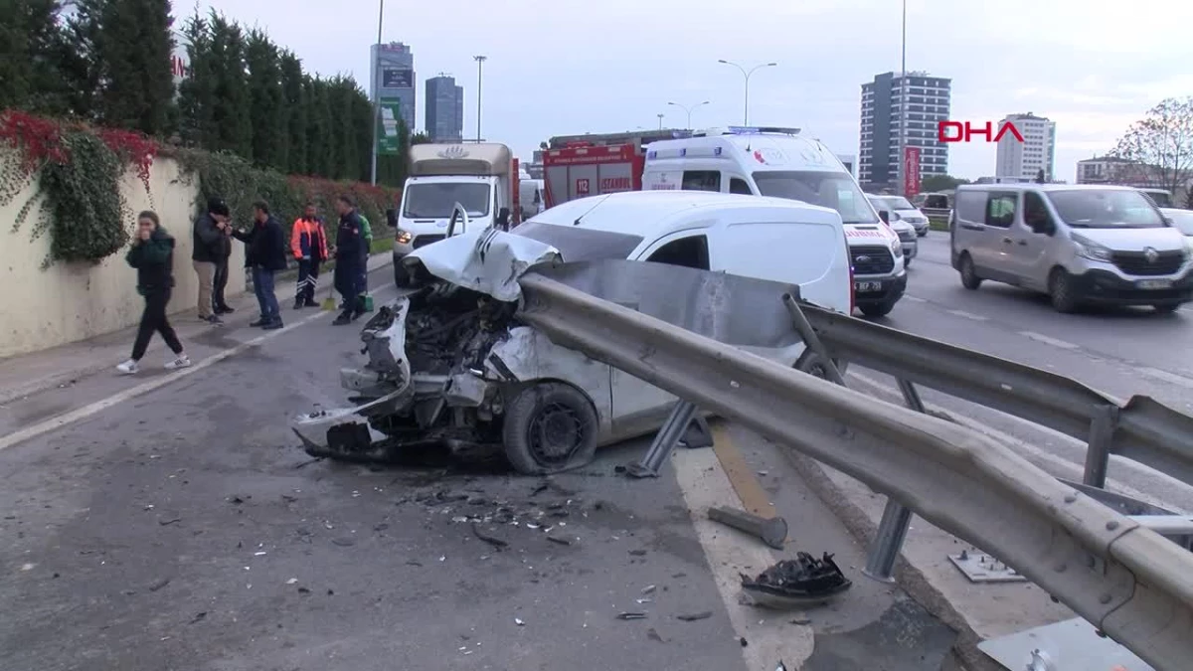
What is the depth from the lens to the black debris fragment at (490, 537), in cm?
576.2
